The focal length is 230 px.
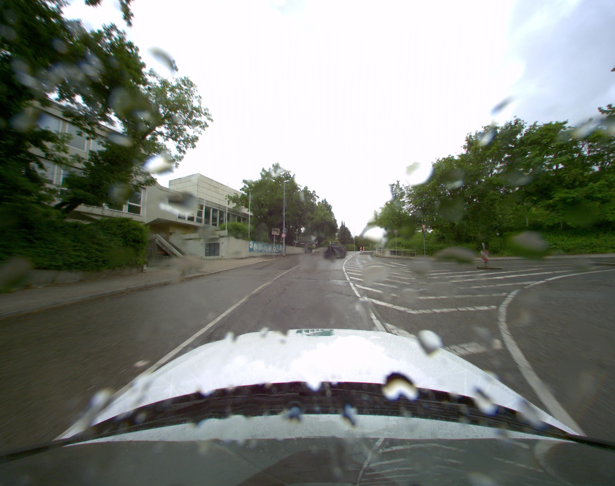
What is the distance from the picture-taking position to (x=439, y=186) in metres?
24.3

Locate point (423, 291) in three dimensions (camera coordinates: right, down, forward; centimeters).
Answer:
(338, 148, 697)

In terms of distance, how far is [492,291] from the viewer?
6.75 metres

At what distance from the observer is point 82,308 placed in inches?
218

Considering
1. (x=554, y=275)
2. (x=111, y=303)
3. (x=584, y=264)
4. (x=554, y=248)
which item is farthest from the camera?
(x=554, y=248)

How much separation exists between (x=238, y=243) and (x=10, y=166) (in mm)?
21790

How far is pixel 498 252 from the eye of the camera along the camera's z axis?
22346 millimetres

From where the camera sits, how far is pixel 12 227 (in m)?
7.81

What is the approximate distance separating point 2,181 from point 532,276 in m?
17.9

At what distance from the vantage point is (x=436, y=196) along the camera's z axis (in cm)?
3379

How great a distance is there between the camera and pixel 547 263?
42.3 ft

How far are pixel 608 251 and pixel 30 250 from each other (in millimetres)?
33733

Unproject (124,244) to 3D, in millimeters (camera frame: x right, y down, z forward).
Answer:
(-9491, 146, 11669)

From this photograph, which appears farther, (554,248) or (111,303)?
(554,248)

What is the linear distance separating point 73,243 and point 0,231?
181 centimetres

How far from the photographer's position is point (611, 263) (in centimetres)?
1053

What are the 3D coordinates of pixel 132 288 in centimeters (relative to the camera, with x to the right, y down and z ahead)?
(-617, 158, 793)

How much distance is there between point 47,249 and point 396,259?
24.3 meters

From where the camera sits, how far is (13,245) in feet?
23.3

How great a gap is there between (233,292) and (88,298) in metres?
3.84

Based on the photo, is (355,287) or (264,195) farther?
(264,195)

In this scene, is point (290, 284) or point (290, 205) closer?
point (290, 284)

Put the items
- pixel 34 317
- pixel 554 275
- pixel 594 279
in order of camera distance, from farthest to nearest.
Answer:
pixel 554 275, pixel 594 279, pixel 34 317
